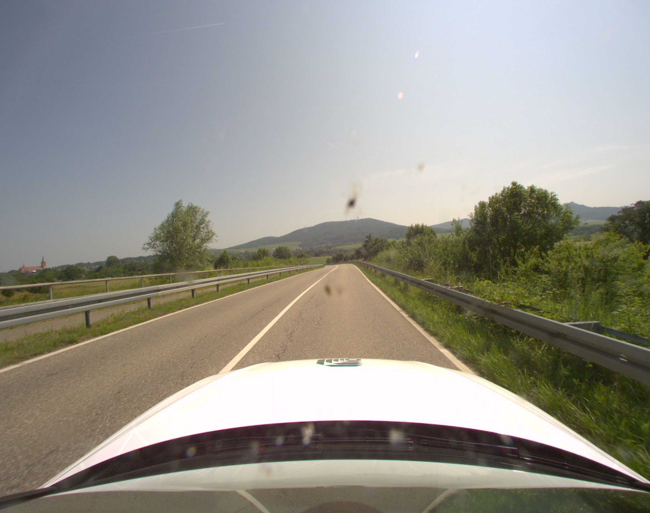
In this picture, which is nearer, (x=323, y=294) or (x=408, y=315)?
(x=408, y=315)

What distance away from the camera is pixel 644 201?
2087 inches

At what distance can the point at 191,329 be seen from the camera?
5.79 metres

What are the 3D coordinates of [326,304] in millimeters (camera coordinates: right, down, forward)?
(67, 1430, 8235)

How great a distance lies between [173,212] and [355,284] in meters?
19.5

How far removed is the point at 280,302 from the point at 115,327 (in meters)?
4.24

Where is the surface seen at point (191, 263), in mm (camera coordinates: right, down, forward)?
(-12827, 685, 26731)

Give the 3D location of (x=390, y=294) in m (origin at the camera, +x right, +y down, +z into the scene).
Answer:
(2.28, 1.31, 9.34)

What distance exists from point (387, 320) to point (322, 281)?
35.4 feet

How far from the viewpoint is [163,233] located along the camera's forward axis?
88.8 ft

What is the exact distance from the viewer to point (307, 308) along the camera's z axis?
768 centimetres

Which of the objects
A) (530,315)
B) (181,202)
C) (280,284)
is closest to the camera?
(530,315)

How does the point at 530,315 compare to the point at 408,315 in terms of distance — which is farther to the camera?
the point at 408,315

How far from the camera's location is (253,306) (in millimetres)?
8215

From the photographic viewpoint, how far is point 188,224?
25.6m

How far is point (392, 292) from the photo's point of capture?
9.25 meters

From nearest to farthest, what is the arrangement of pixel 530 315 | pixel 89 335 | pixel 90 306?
pixel 530 315, pixel 89 335, pixel 90 306

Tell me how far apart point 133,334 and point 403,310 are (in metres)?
5.95

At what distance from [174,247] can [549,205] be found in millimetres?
27011

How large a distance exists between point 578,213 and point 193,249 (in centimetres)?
2816

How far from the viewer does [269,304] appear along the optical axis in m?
8.45

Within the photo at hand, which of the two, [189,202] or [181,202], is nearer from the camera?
[181,202]

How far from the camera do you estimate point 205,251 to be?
93.1 feet
